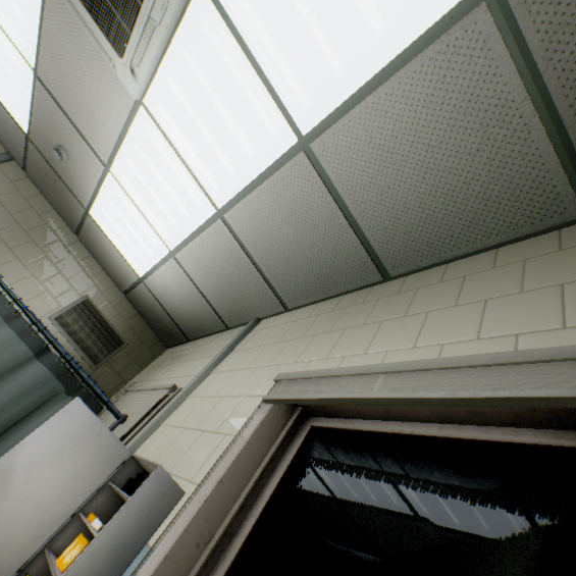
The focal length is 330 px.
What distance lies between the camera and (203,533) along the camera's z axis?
126 centimetres

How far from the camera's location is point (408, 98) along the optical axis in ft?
4.76

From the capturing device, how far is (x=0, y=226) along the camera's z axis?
3.93m

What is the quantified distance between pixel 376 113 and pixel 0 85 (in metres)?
4.07

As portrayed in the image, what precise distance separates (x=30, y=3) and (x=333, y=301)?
3.27m

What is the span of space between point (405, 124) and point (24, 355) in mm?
2162

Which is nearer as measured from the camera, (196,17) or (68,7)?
(196,17)

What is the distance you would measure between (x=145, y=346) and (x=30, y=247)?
1.89 meters

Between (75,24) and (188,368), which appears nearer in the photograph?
(75,24)

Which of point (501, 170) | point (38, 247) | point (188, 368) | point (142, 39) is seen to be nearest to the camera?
point (501, 170)

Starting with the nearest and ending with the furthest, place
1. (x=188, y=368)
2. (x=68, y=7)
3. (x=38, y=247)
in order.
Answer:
(x=68, y=7), (x=188, y=368), (x=38, y=247)

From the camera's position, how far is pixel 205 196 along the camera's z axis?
8.45ft

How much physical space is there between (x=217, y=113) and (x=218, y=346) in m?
2.09

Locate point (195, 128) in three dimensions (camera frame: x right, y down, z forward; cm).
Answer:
(-65, -112, 223)

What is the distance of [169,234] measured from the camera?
3.15 m

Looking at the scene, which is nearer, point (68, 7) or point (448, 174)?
point (448, 174)

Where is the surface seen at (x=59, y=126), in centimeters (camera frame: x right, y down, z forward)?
(-225, -159, 316)

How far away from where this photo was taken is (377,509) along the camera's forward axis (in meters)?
1.07

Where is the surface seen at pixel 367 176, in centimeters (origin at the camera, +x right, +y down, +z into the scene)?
(44, -61, 176)

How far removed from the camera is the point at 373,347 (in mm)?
1540

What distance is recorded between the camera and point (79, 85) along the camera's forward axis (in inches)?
104

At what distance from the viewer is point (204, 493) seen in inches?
52.4

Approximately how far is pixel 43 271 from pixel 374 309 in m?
4.22
